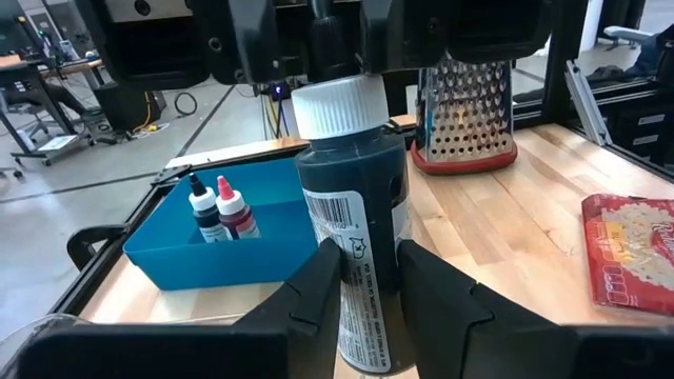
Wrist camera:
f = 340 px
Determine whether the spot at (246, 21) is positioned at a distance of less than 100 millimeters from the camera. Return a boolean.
True

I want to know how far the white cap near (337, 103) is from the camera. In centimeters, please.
That's 9.2 centimeters.

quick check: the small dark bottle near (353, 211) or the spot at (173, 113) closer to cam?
The small dark bottle near (353, 211) is closest.

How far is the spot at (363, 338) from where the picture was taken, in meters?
Estimated at 0.105 meters.

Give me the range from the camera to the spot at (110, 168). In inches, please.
About 125.7 inches.

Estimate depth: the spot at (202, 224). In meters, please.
Somewhere near 0.386 meters.

